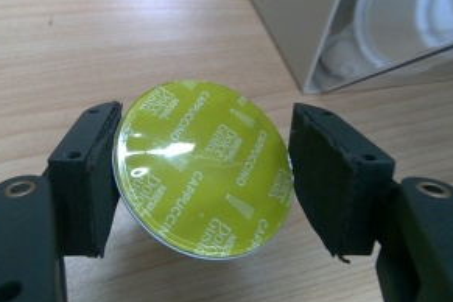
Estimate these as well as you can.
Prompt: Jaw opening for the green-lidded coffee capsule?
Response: 4.7 cm

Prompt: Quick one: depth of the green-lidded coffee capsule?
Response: Somewhere near 8.2 cm.

